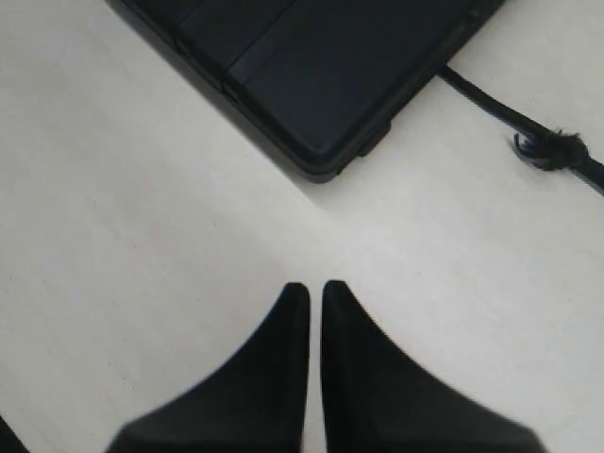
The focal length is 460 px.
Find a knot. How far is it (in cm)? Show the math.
Position in the image: (552, 151)
Endpoints: (551, 132), (554, 170)
Apparent size = sqrt((554 - 551)^2 + (170 - 132)^2) = 38 px
True size ≈ 2.3 cm
Depth = focal length * true size / apparent size = 460 * 2.3 / 38 = 27.8 cm
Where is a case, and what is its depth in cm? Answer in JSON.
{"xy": [322, 73], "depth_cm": 24.8}
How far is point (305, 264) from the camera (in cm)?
29.7
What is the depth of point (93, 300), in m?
0.303
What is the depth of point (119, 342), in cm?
29.8
